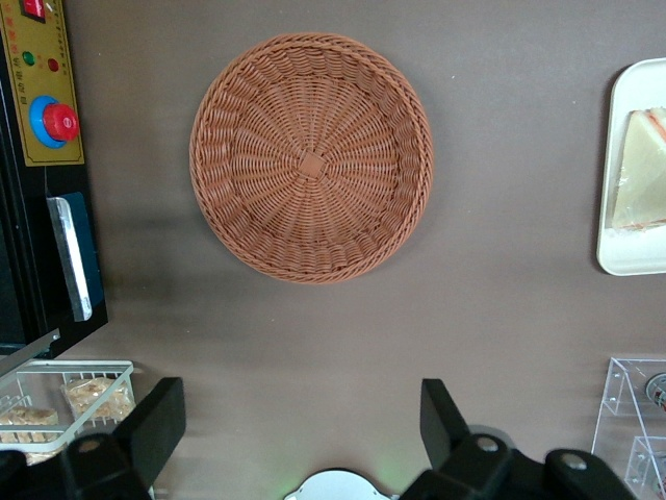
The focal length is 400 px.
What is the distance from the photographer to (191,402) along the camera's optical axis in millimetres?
655

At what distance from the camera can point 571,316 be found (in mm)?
567

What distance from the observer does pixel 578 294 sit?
55.8 centimetres

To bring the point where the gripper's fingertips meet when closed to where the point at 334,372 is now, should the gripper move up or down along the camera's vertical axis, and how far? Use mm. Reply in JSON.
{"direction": "down", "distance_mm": 127}

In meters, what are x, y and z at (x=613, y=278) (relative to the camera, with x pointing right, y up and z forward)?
(0.380, -0.032, 0.548)

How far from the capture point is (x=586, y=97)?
0.485 m

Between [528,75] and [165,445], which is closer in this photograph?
[165,445]

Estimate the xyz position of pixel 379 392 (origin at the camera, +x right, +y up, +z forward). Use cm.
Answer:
(6.7, -21.2, 62.5)

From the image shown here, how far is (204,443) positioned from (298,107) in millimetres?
559

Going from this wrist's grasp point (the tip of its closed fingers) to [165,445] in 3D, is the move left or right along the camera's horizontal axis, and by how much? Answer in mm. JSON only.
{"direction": "left", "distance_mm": 44}

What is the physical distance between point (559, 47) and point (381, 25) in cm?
21.1

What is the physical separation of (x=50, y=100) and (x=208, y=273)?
0.279 meters

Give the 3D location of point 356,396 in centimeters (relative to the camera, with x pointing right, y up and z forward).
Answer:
(3.2, -22.0, 63.0)

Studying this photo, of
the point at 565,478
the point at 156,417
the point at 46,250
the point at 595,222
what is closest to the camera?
the point at 565,478

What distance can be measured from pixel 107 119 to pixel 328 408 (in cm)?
52.5

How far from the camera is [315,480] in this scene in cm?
65.7

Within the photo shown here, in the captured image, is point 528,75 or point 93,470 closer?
point 93,470

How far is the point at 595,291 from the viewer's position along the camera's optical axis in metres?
0.555

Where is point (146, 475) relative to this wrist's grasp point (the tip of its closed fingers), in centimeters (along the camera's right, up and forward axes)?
(-4.4, -1.3, -4.5)

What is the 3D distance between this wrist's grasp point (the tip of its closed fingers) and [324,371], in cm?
47.5

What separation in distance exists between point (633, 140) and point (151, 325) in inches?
27.71

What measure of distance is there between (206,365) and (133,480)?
583 mm

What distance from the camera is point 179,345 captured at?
2.050ft

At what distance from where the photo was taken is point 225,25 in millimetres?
487

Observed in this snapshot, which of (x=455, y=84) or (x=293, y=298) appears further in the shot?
(x=293, y=298)

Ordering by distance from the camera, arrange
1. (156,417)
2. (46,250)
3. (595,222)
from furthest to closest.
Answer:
(595,222) → (46,250) → (156,417)

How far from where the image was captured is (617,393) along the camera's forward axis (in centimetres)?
59.5
